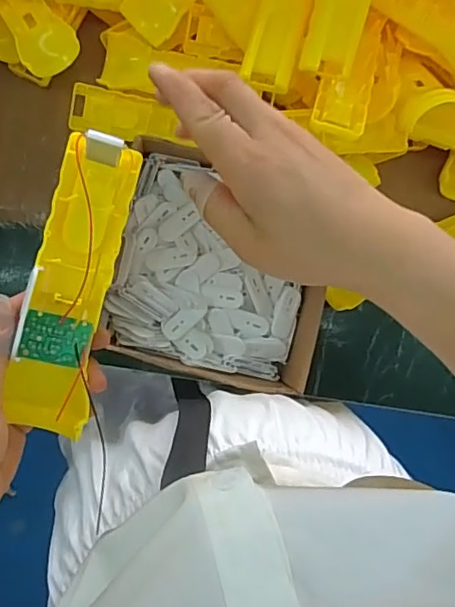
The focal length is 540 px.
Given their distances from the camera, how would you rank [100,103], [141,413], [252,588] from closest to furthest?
1. [252,588]
2. [100,103]
3. [141,413]

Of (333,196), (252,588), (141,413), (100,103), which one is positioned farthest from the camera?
(141,413)

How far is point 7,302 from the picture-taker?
0.890 feet

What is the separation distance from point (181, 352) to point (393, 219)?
289 millimetres

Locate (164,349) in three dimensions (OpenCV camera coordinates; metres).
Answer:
(-0.059, 0.042, 0.503)

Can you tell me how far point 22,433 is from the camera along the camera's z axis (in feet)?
1.00

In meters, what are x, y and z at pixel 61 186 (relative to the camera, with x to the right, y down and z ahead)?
(-0.091, -0.065, 0.285)

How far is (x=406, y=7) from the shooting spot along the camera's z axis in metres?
0.46

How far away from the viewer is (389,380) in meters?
0.57

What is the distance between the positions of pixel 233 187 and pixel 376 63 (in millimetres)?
282

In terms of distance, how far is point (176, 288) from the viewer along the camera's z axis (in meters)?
0.51

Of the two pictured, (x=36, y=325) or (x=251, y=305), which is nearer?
(x=36, y=325)

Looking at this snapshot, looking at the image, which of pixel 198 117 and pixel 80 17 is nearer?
pixel 198 117

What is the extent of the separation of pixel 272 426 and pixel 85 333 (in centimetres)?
17.1

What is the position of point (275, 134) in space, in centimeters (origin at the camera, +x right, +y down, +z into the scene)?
(2.2, -8.0, 25.3)

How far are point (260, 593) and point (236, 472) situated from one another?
0.05 meters

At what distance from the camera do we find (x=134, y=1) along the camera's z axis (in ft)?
1.52

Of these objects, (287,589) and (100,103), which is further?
(100,103)

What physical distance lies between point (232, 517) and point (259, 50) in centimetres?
35.5

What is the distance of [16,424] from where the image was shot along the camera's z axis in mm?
300

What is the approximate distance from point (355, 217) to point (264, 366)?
29.8cm

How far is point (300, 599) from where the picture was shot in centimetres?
21.8

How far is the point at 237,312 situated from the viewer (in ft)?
1.70
